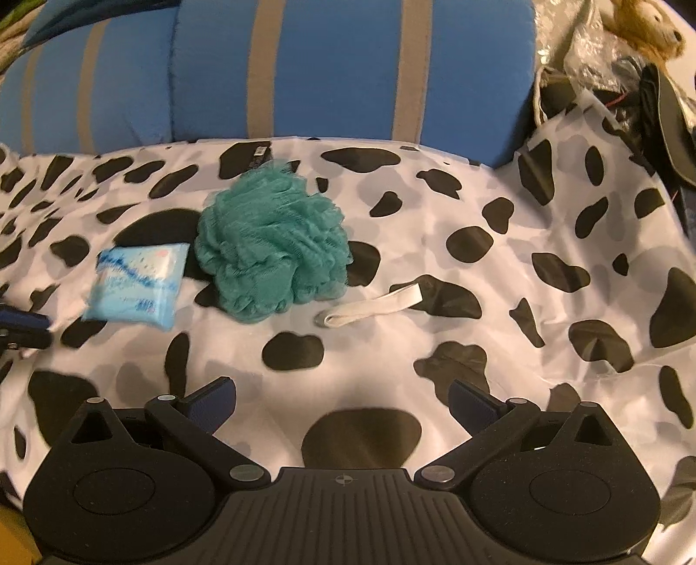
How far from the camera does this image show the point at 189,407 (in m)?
0.09

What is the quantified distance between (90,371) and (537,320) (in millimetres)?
419

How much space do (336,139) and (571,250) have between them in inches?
14.10

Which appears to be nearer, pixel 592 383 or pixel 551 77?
pixel 592 383

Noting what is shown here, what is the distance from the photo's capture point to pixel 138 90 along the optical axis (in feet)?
1.33

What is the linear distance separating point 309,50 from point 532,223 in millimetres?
389

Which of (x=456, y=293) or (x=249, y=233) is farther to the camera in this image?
(x=456, y=293)

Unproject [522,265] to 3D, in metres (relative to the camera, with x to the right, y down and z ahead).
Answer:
(0.194, -0.040, 0.315)

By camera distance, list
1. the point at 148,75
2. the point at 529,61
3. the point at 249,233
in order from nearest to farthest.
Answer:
the point at 249,233, the point at 529,61, the point at 148,75

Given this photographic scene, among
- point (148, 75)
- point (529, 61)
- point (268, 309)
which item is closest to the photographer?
point (268, 309)

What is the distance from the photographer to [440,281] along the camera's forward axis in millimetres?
298

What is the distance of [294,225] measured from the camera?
217mm

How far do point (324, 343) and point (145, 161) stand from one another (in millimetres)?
473

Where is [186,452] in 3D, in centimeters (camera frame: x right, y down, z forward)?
(-3.7, 3.5, 6.4)

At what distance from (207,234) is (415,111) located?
34.1cm

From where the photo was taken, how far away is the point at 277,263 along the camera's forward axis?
0.22 m

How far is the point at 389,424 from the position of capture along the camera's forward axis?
20.0cm

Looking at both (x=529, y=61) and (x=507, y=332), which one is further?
(x=529, y=61)

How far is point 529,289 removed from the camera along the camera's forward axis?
0.970 ft

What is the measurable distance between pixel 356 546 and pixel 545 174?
46.4 cm

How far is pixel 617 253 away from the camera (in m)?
0.26

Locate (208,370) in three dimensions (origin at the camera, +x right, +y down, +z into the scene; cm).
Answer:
(-10.5, 5.3, 23.5)

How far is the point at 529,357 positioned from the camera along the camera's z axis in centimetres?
24.5
